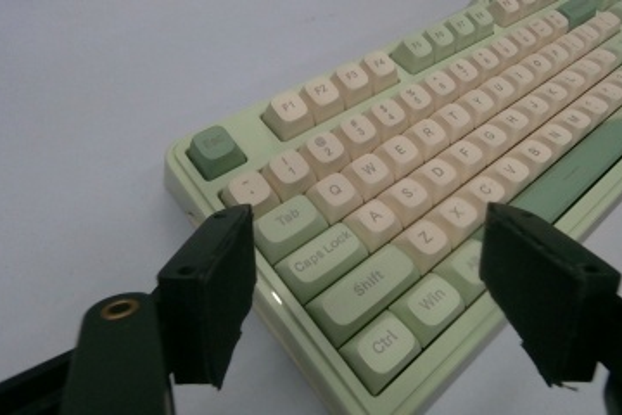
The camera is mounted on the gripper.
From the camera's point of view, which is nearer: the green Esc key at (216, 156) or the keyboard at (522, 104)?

Weighing the green Esc key at (216, 156) against the keyboard at (522, 104) for camera distance, the nearer is the green Esc key.

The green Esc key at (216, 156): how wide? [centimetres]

The width of the green Esc key at (216, 156) is 1.9 cm.

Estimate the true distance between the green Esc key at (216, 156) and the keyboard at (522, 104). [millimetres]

The straight-line distance between the green Esc key at (216, 156) and the keyboard at (522, 104) is 155 mm.

